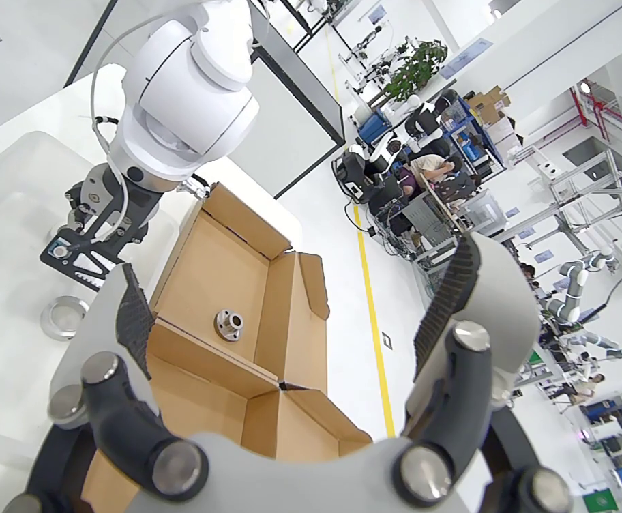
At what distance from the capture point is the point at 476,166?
472.7 centimetres

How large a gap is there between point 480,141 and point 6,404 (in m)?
5.487

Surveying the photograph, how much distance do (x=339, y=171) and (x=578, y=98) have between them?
5840mm

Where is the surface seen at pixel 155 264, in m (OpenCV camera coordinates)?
(-0.243, 0.013, 0.506)

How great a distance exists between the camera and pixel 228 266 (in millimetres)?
629

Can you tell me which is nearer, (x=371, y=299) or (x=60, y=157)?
(x=60, y=157)

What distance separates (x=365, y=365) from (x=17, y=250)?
213.3cm

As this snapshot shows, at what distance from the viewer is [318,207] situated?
2996mm

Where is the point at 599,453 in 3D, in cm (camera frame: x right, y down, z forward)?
(502.7, 346.0, 547.5)

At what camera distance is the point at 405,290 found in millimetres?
3634

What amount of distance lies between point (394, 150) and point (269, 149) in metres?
3.264

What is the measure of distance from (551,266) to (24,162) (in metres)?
5.879

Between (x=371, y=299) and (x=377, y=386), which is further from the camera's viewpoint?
(x=371, y=299)

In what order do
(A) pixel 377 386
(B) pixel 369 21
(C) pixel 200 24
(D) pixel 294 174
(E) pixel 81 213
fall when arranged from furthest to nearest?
1. (B) pixel 369 21
2. (A) pixel 377 386
3. (D) pixel 294 174
4. (E) pixel 81 213
5. (C) pixel 200 24

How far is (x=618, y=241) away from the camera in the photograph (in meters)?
4.604

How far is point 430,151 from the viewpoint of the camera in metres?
4.512

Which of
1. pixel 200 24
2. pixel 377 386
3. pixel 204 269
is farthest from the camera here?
pixel 377 386

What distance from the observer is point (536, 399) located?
5.280m

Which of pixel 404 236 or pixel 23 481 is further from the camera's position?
pixel 404 236

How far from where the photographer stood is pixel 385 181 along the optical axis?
399.4 cm

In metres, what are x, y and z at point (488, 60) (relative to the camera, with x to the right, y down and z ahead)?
(2.317, -2.570, 4.139)

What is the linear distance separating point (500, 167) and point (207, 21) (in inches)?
217.44

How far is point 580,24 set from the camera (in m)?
3.765
